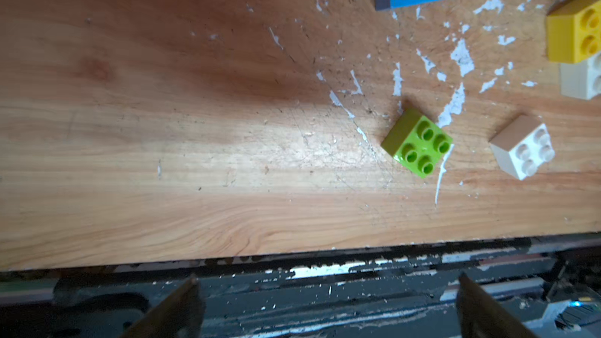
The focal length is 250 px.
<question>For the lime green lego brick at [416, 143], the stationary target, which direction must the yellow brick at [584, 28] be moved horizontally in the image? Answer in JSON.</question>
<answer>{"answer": "left"}</answer>
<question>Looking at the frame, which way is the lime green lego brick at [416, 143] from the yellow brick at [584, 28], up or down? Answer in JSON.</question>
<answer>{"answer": "down"}</answer>
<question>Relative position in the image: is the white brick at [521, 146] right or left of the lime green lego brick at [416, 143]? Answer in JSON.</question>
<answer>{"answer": "right"}</answer>
